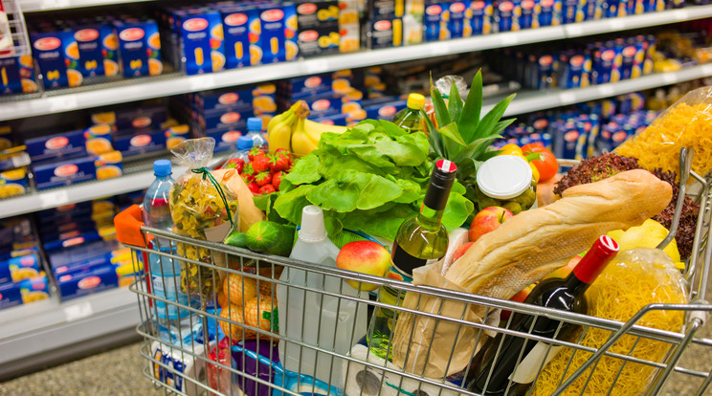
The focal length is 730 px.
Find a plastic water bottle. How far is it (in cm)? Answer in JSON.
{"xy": [165, 265], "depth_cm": 121.2}
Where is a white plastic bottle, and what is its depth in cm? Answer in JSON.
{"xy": [315, 306], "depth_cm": 109.6}
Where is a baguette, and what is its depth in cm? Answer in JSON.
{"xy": [556, 232], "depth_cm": 95.8}
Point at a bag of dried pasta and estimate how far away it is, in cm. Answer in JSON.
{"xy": [201, 214], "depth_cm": 110.2}
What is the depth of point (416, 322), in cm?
99.6
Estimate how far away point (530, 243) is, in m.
0.961
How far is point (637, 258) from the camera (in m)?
0.962
